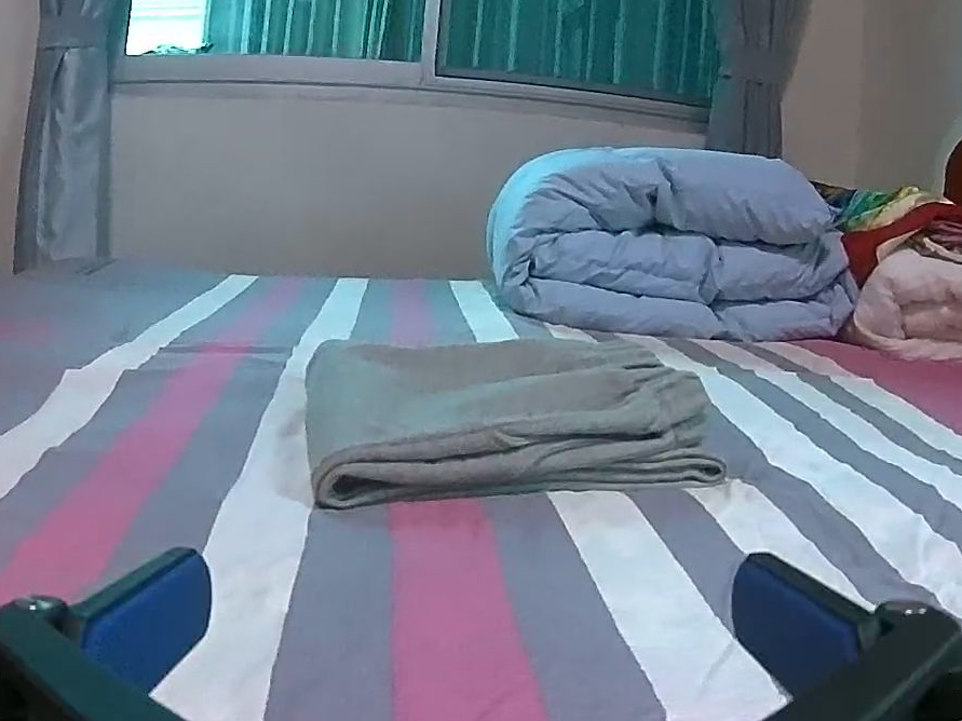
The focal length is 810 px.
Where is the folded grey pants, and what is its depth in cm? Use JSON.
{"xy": [505, 433], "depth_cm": 50.7}
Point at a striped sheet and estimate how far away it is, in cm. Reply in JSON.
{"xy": [450, 670], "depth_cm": 30.2}
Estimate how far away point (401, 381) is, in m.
0.581
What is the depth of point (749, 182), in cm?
108.0
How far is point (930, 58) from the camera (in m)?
1.690
